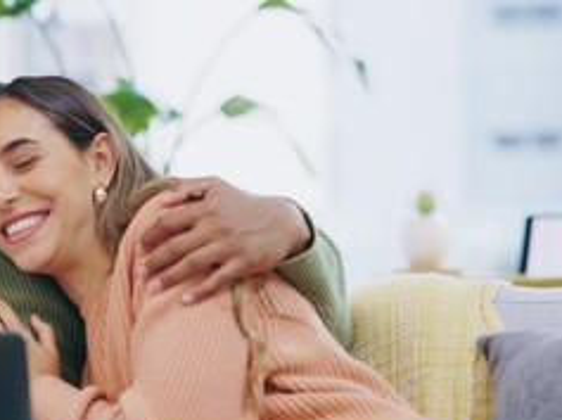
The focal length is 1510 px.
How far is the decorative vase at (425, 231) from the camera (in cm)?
426.6
